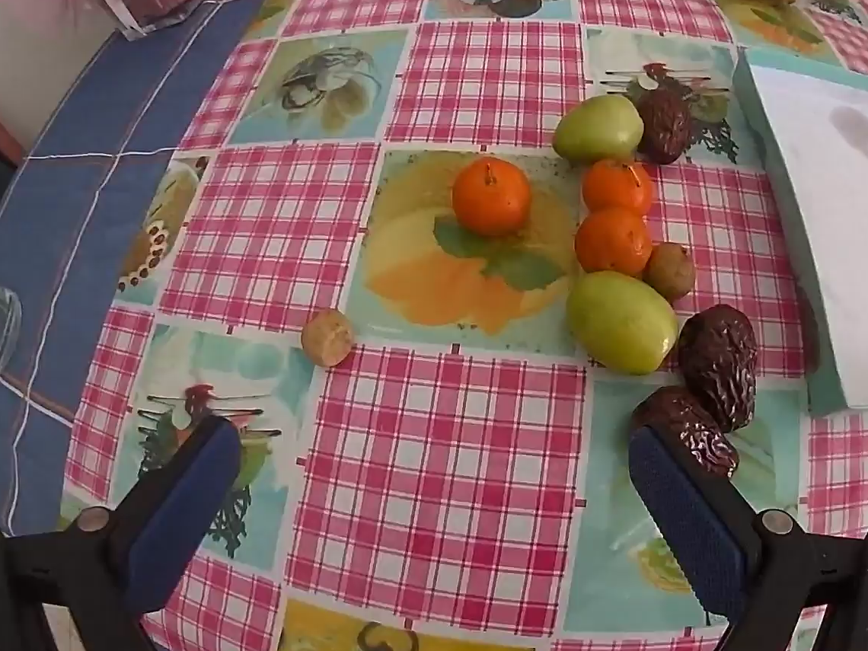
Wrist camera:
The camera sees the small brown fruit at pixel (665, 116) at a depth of 220 mm.
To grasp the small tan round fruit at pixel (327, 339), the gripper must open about 25 mm.
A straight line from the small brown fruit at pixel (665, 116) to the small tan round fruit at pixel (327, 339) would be 210 mm long.
